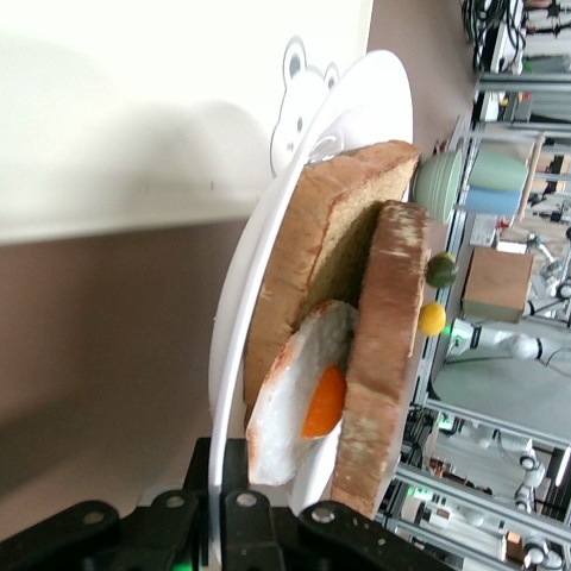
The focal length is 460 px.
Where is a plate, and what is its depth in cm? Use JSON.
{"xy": [366, 110], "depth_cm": 18.9}
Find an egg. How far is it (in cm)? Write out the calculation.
Pixel: (278, 451)
Endpoints: (268, 485), (327, 302)
Apparent span = sqrt((327 - 268)**2 + (485 - 302)**2) = 192 px
Real span ~ 7.3 cm
Depth = focal length * real span / apparent span = 460 * 7.3 / 192 = 17.5 cm
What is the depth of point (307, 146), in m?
0.134
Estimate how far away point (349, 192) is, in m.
0.145
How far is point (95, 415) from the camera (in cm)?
20.5
